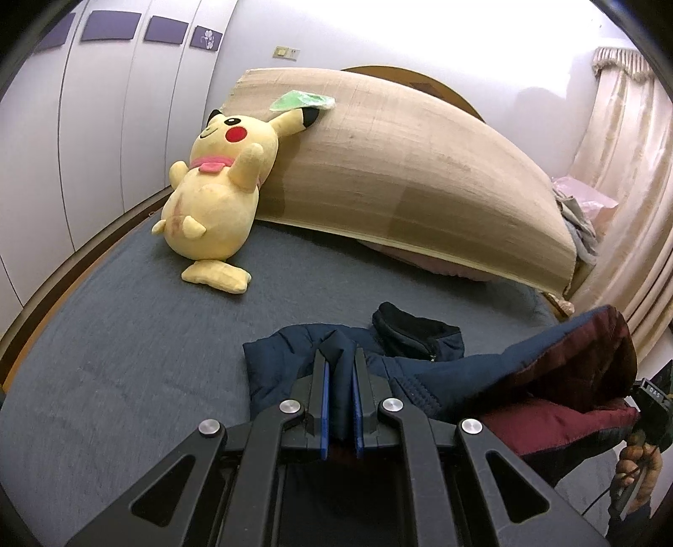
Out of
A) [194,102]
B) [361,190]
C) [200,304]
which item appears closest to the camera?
[200,304]

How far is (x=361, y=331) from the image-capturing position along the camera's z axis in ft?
1.373

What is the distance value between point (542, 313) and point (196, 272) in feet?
3.779

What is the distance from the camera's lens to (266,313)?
415mm

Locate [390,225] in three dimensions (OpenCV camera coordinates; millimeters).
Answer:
(117, -131, 540)

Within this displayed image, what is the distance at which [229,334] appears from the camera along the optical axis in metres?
0.358

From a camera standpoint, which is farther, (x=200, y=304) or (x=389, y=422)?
(x=200, y=304)

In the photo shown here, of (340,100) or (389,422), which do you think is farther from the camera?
(340,100)

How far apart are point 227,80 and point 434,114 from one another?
1477 mm

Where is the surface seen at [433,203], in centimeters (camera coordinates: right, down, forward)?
(20.8, -17.5, 50.5)

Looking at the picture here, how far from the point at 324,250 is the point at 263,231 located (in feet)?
0.503

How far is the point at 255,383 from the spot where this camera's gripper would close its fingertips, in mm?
193

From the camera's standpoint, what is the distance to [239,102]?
1.648ft

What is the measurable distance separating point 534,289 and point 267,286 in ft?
3.785

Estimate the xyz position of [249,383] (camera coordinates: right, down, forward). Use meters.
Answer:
(-0.105, 0.118, 0.287)

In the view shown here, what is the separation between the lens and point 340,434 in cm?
8.8

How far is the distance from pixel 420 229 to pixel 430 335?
242mm

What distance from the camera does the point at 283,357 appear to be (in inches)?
12.27

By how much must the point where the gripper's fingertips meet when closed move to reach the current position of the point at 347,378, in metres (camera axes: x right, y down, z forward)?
(0.005, 0.002, -0.033)

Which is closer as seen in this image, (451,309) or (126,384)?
(126,384)

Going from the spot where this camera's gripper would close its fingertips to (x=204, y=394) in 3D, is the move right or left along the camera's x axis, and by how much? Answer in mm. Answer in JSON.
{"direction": "left", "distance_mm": 167}

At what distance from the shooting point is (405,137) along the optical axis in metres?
0.499

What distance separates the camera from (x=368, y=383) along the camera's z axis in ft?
0.286

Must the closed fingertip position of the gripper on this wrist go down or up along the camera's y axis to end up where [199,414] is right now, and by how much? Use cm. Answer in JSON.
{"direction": "down", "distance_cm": 12.2}

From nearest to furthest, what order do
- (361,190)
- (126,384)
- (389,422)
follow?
(389,422), (126,384), (361,190)

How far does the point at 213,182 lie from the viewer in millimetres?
370

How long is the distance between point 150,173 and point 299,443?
1695 millimetres
